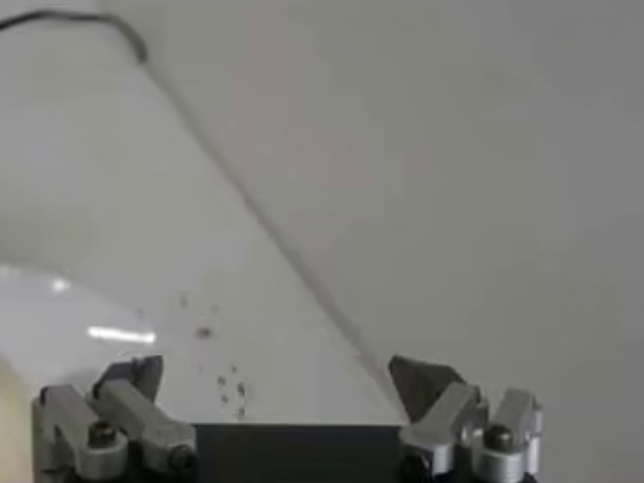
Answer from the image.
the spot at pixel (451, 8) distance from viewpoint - 444 mm.
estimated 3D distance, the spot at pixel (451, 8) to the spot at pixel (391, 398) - 344 mm.
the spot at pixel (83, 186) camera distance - 459 mm.
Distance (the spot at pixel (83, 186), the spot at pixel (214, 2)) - 234 mm.
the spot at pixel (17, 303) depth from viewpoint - 366 mm.
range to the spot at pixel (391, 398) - 575 mm.
